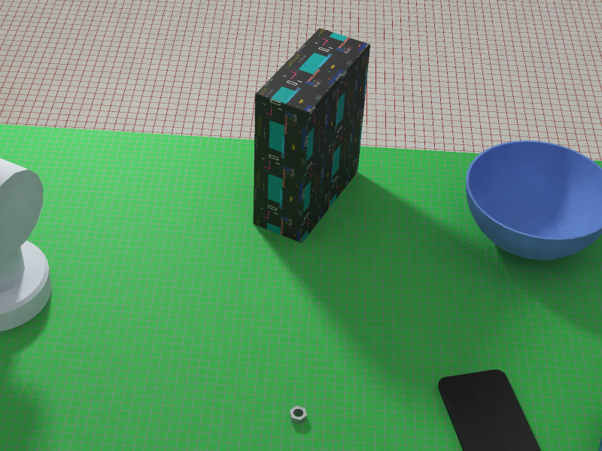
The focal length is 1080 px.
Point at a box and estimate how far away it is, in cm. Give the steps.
Pixel: (308, 133)
Opposite edges: (295, 241), (316, 30)
Apparent span = sqrt((316 - 295)^2 + (241 - 30)^2) = 212 px
Actual span: about 25.2 cm
Depth = focal length * actual span / apparent span = 1080 * 25.2 / 212 = 128.4 cm
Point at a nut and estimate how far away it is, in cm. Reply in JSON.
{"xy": [298, 411], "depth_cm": 111.5}
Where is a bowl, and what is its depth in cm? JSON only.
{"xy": [536, 198], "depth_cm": 136.3}
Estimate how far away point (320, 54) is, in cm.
125.1
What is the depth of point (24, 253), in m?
1.223
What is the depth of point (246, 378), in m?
1.149
